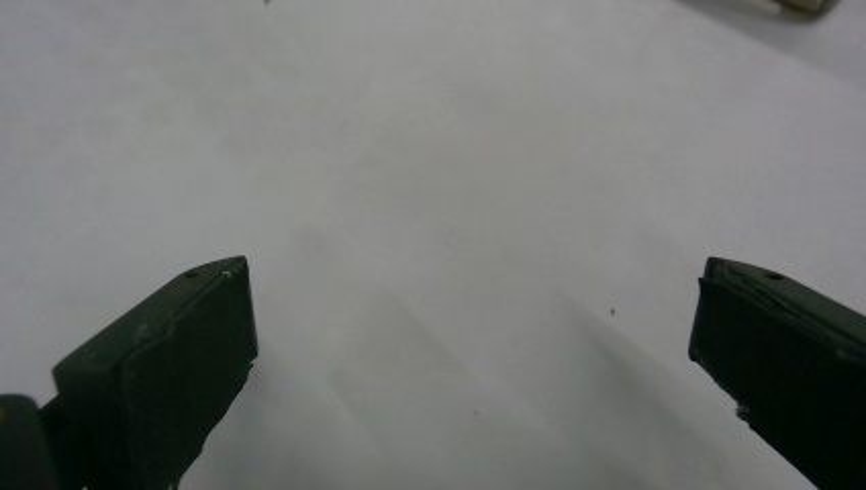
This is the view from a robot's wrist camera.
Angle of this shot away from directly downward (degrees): 25°
